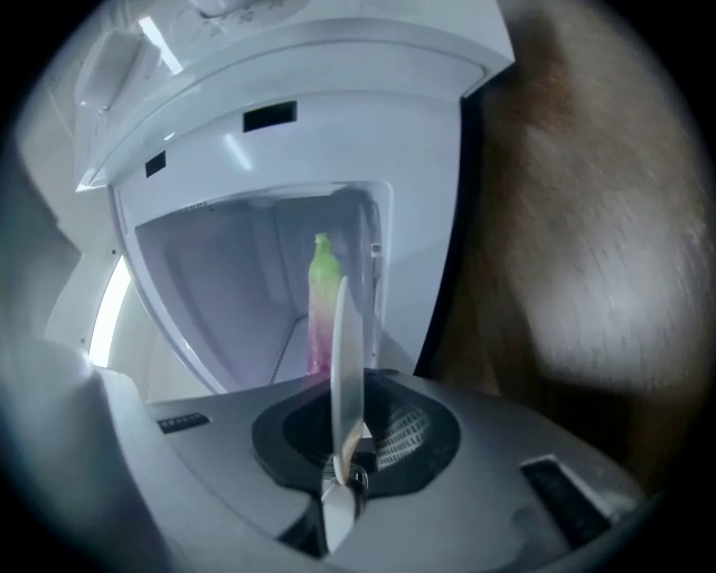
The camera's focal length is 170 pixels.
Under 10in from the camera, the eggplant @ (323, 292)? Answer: yes
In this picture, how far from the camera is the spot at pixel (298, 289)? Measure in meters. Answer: 0.373m
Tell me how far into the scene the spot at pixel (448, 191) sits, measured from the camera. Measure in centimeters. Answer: 6.2cm
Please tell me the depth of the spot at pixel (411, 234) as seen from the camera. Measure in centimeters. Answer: 7.3cm
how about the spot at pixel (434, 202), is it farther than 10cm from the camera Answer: no
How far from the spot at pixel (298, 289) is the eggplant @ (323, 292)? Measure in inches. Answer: 10.8in
